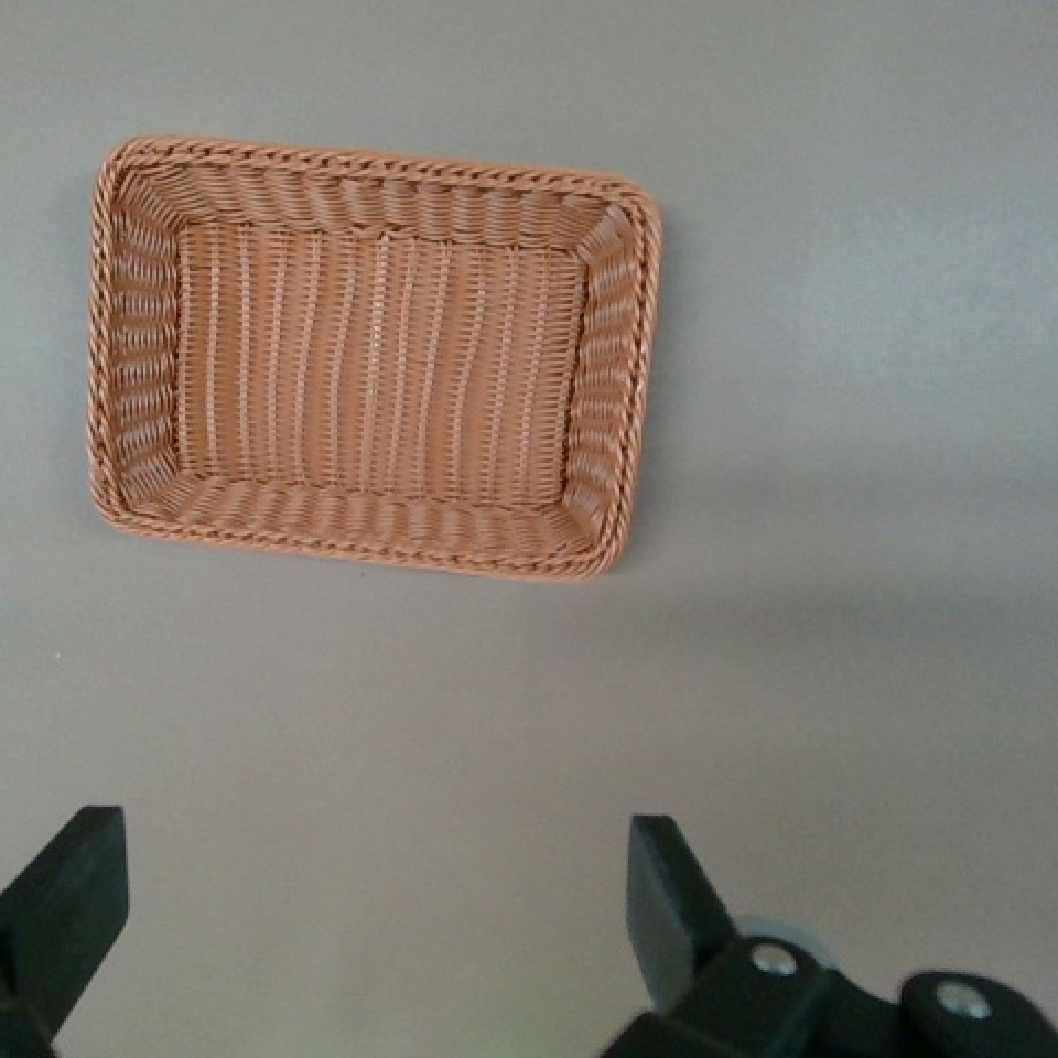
**Looking at the picture, what's the actual width of the basket?
a. 387 mm
b. 244 mm**
b

**The basket, length end to end?
a. 544 mm
b. 344 mm**
b

